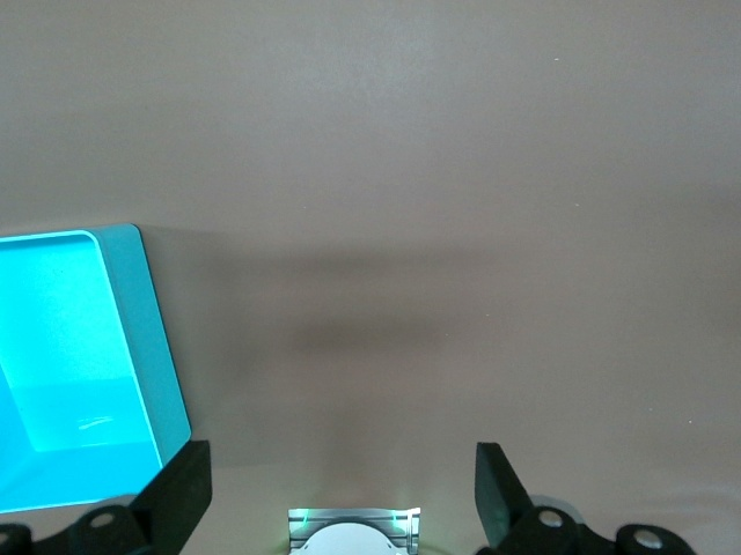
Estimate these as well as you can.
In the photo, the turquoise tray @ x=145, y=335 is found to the left of the gripper.
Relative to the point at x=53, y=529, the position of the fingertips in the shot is higher.
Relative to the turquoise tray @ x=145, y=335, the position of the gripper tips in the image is lower.
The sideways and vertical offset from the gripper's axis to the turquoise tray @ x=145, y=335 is 0.256 m to the left and 0.031 m down.
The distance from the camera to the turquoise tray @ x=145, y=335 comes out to 0.519 m.
